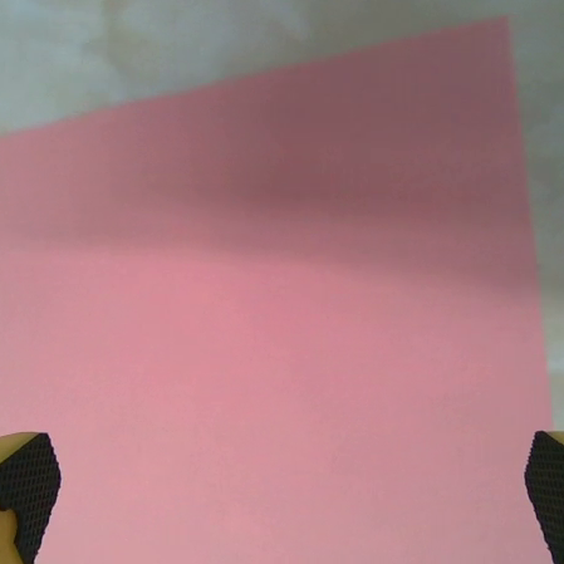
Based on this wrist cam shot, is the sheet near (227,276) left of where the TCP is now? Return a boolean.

True

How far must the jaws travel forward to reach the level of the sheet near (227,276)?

~6.2 cm.

